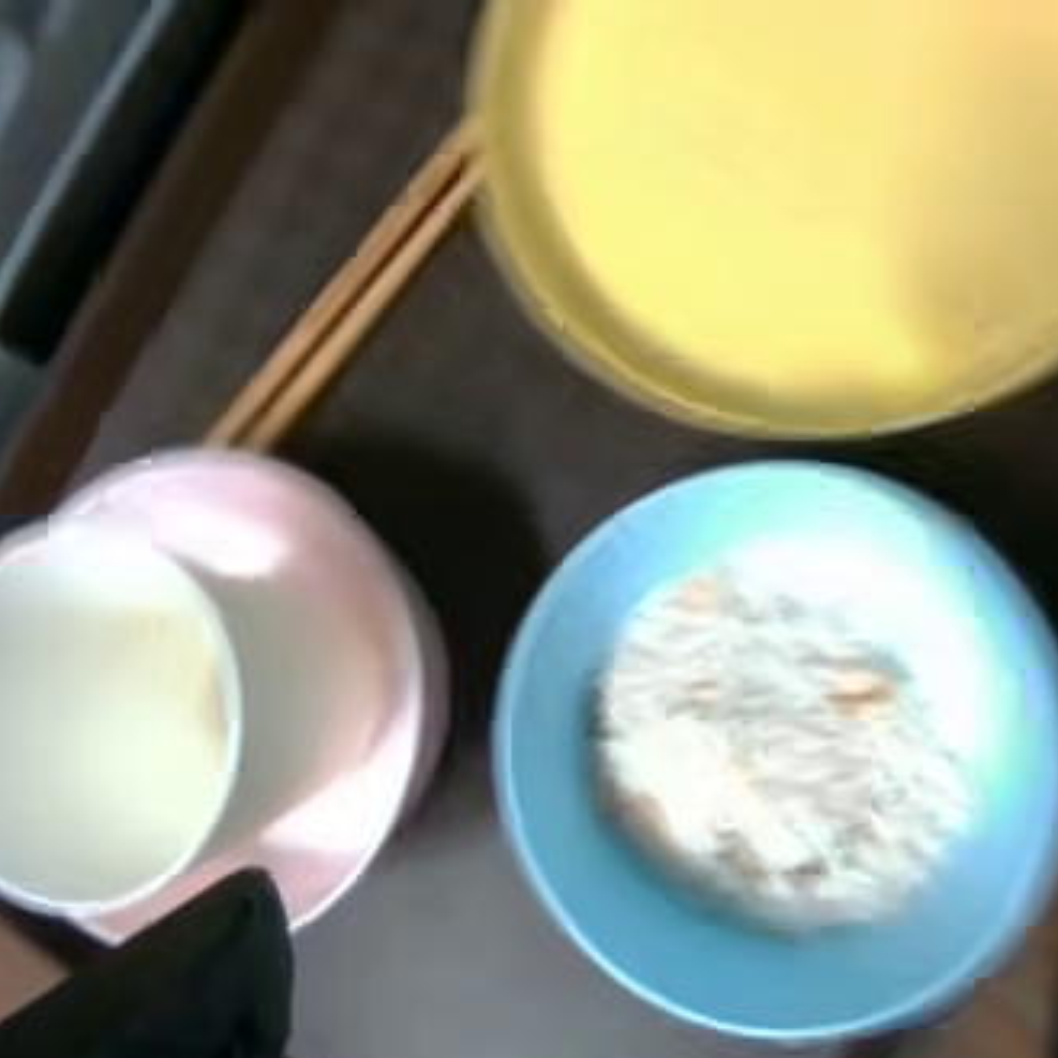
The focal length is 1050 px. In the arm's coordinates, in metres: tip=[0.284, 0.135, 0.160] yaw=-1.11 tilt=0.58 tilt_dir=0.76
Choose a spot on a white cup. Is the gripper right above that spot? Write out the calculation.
White cup: at (133, 709)
Going straight down, the gripper lands at: (787, 794)
Offset right in the picture ≈ -0.150 m
Offset up in the picture ≈ 0.021 m
Picture right, in the arm's axes = (cos(yaw), sin(yaw)) = (cos(-1.11), sin(-1.11)) = (0.445, -0.896)
Picture up, in the arm's axes = (-sin(yaw), cos(yaw)) = (0.896, 0.445)
Move = offset right · picture right + offset up · picture up = -0.150 · (0.445, -0.896) + 0.021 · (0.896, 0.445) = (-0.048, 0.144) m
New position = tip + move = (0.284, 0.135) + (-0.048, 0.144) = (0.236, 0.279) m
Length of the move = √((-0.048)² + 0.144²) = 0.152 m
Lined up (within 0.02 m)? 0.152 ≥ 0.02, so no
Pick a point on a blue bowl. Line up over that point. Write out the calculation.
Blue bowl: at (847, 982)
Going straight down, the gripper lands at: (787, 794)
Offset right in the picture ≈ 0.014 m
Offset up in the picture ≈ -0.042 m
Picture right, in the arm's axes = (cos(yaw), sin(yaw)) = (cos(-1.11), sin(-1.11)) = (0.445, -0.896)
Picture up, in the arm's axes = (-sin(yaw), cos(yaw)) = (0.896, 0.445)
Move = offset right · picture right + offset up · picture up = 0.014 · (0.445, -0.896) + (-0.042) · (0.896, 0.445) = (-0.031, -0.031) m
New position = tip + move = (0.284, 0.135) + (-0.031, -0.031) = (0.253, 0.104) m
Length of the move = √((-0.031)² + (-0.031)²) = 0.044 m
Lined up before the move (within 0.02 m)? 0.044 ≥ 0.02, so no
